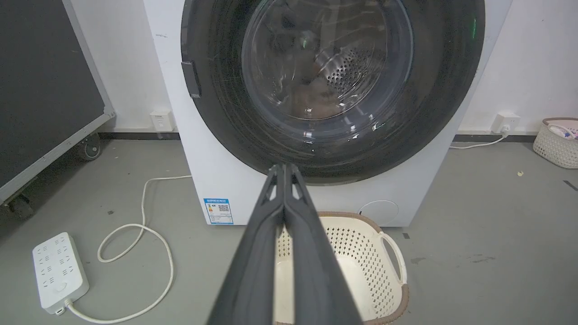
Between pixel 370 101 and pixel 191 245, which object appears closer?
pixel 370 101

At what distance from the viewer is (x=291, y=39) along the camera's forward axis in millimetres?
409

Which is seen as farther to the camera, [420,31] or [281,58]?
[281,58]

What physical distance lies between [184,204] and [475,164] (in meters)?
1.222

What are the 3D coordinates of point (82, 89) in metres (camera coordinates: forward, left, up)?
(0.888, 0.859, 0.287)

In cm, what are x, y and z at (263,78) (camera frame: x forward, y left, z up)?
(44.8, 4.9, 16.1)

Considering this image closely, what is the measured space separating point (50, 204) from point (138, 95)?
558mm

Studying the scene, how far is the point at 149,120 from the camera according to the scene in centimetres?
109.9

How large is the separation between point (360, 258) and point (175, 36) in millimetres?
640

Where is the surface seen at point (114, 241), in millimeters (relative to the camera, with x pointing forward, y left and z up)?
(657, 528, -258)

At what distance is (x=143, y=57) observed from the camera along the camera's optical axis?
925 millimetres

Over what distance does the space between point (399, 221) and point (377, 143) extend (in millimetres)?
331

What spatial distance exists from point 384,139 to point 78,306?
815 millimetres

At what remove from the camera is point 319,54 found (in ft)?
1.404

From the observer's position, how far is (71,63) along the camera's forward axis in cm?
83.0

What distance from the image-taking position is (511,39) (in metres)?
0.838

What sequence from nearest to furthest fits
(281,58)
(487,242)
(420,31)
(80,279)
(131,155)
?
(420,31) < (281,58) < (80,279) < (487,242) < (131,155)

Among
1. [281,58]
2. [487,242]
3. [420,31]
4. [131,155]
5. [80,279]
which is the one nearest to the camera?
[420,31]

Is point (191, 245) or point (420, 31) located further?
point (191, 245)

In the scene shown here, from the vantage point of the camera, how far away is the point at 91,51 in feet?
2.981

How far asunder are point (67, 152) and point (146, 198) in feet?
1.863

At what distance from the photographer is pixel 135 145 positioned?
3.640 ft

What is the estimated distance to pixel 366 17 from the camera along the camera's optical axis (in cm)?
37.6
